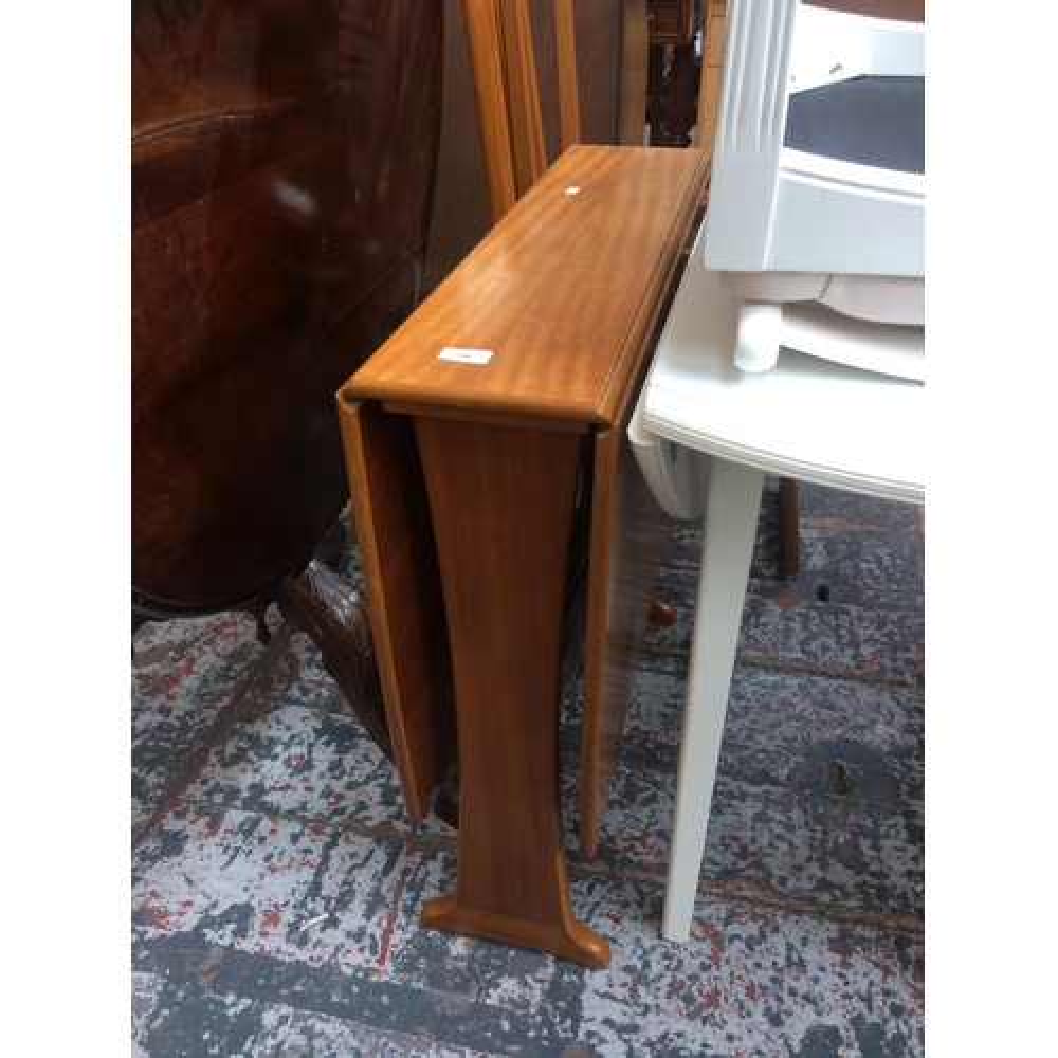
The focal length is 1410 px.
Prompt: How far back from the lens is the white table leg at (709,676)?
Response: 6 feet.

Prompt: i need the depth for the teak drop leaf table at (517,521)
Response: 6 feet.

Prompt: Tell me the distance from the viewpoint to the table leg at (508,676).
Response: 6 feet.

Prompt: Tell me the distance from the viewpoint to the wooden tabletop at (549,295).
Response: 6 feet.

